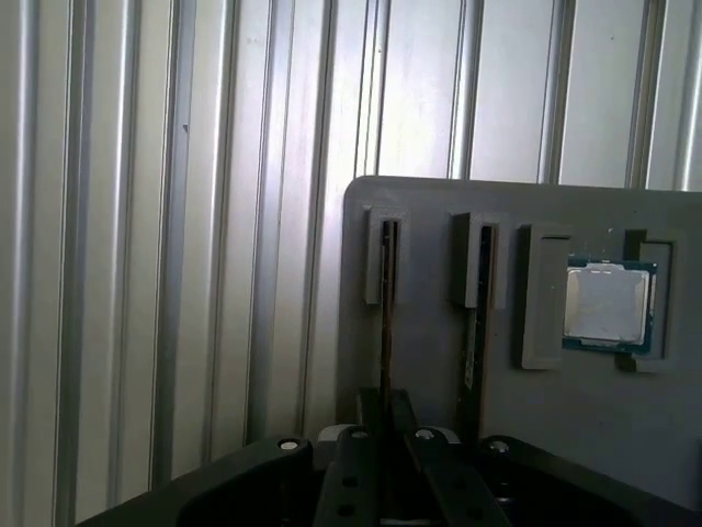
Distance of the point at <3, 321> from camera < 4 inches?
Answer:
no
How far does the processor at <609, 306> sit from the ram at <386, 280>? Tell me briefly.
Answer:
The 3D distance between the ram at <386, 280> and the processor at <609, 306> comes to 3.6 inches.
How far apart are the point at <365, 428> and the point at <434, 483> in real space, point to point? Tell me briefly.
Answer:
From the point at <365, 428> to the point at <434, 483> it is 1.4 inches.
